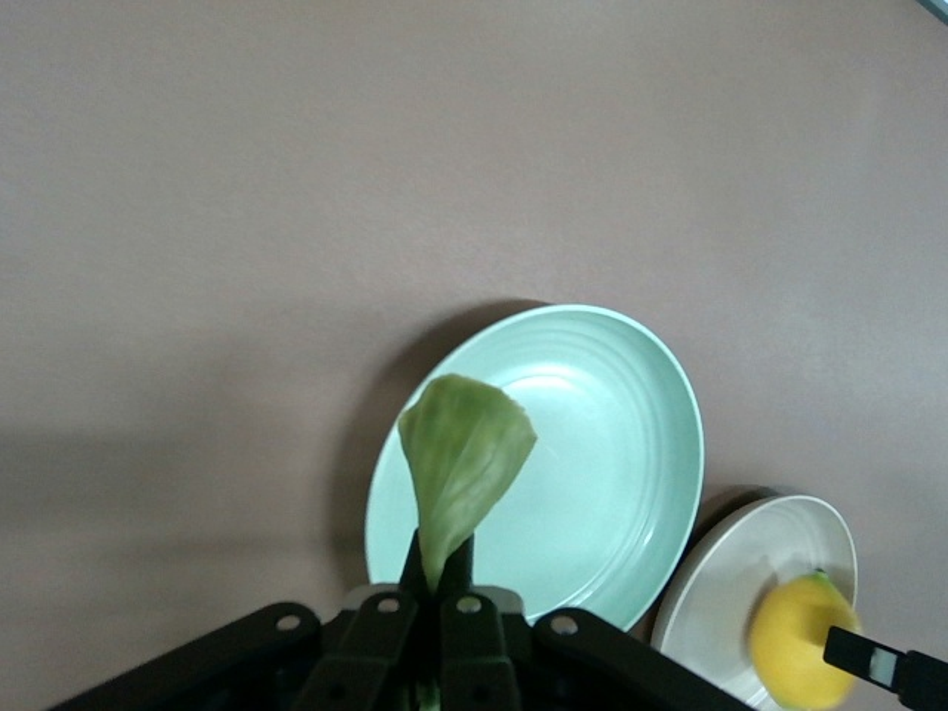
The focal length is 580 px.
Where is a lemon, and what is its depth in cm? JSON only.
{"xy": [794, 618], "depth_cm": 38.3}
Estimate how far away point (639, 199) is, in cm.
31.5
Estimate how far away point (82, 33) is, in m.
0.20
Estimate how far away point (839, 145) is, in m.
0.38
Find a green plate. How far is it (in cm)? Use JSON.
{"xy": [587, 532], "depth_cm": 32.5}
